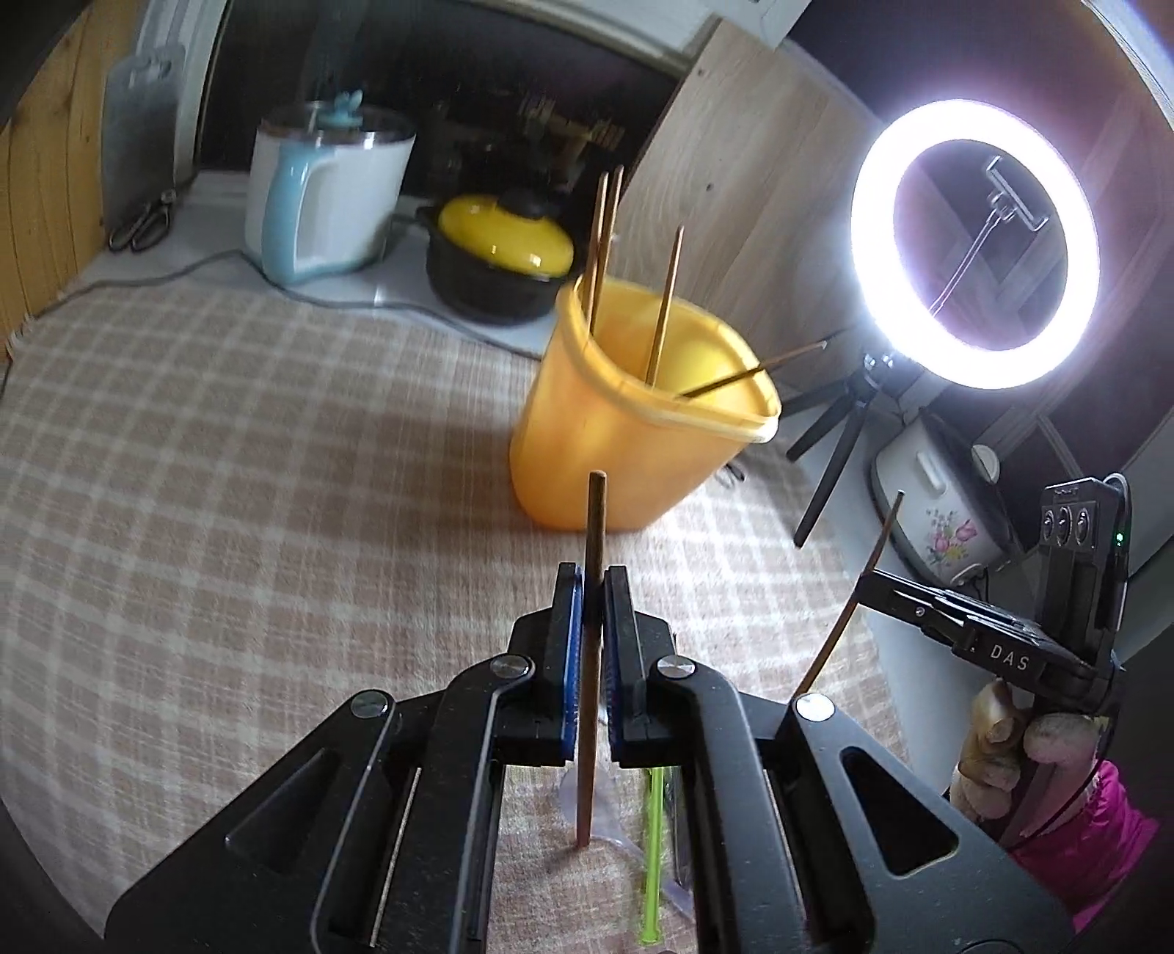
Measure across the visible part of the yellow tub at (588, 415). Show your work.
Physical span ≈ 17.1 cm
Edge pixels: (612, 529), (687, 302)
Apparent span = √((687 − 612)² + (529 − 302)²) = 239 px
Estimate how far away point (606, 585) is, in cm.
11.1
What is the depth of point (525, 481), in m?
0.300
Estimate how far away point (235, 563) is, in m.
0.195
